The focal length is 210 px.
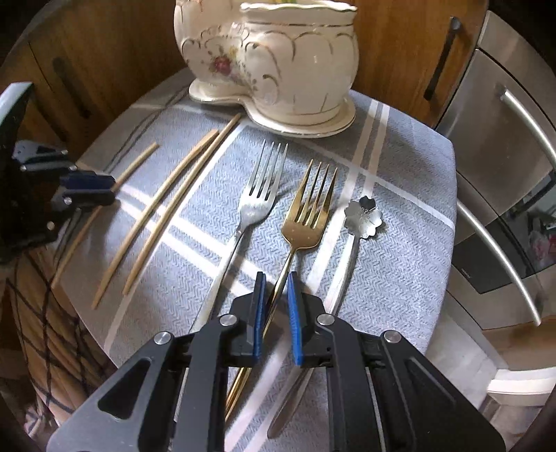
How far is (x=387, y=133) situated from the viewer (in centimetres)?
17.9

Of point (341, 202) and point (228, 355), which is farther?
point (341, 202)

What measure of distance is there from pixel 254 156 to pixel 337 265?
0.356 ft

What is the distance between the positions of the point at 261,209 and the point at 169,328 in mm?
104

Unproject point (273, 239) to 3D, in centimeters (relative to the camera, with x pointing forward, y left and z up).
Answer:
(14.0, 0.1, -0.7)

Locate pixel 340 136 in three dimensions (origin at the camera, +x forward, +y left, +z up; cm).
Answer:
(17.9, -6.0, 8.4)

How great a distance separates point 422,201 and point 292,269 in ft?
0.404

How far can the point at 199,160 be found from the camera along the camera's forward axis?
16.7cm

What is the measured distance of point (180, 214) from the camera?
151 millimetres

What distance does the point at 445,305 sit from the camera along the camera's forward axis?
0.519 meters

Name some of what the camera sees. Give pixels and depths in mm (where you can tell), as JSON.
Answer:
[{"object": "cream floral ceramic holder", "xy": [278, 59], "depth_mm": 100}, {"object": "gold fork", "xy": [306, 216], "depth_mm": 145}, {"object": "steel fridge", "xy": [504, 156]}, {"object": "grey striped cloth", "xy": [400, 278], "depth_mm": 125}, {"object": "silver fork", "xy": [261, 191], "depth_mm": 156}, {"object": "flower-shaped spoon", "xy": [365, 216], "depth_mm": 140}]

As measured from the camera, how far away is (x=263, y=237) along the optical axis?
0.141 m

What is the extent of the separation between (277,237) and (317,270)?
0.034 meters

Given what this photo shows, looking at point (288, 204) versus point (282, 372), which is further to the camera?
point (288, 204)

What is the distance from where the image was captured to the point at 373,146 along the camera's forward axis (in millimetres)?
172

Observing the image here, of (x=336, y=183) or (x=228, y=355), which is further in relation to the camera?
(x=336, y=183)

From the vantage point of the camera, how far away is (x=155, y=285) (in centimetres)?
12.9

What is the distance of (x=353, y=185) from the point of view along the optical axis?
156mm
